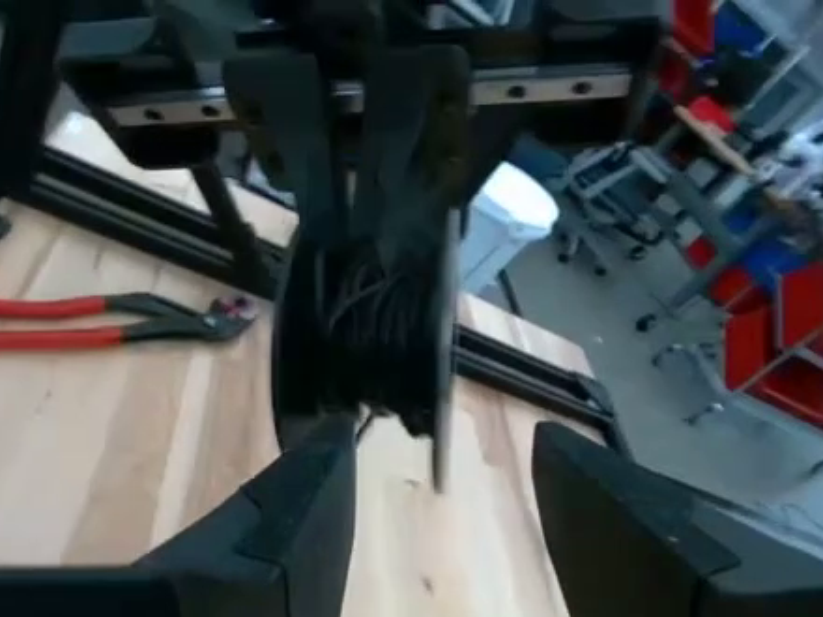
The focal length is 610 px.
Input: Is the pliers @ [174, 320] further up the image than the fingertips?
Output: Yes.
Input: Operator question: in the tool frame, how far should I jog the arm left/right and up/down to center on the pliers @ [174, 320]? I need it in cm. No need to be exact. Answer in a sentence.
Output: Aligning the claw with the pliers @ [174, 320] in the tool frame takes 19 centimeters to the left and 11 centimeters down.
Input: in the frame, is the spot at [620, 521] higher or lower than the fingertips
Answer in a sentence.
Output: The spot at [620, 521] is lower in the frame.
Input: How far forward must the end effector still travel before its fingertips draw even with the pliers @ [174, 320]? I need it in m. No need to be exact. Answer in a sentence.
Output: In the pointing direction, the distance still to close between the jaws and the pliers @ [174, 320] is 0.39 meters.
